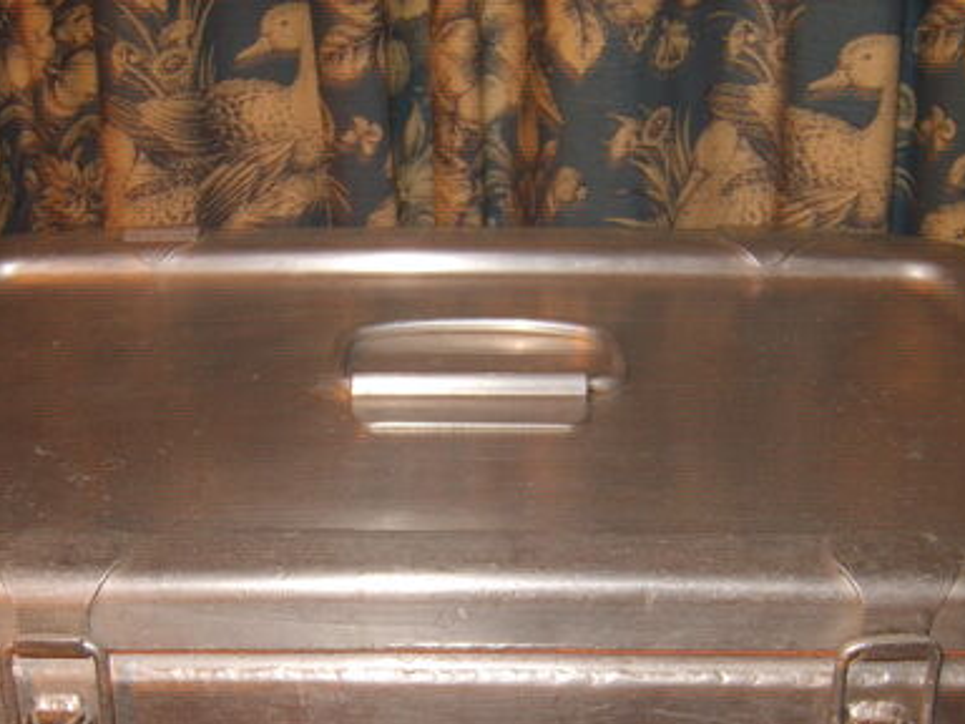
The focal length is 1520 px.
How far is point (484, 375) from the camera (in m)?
0.673
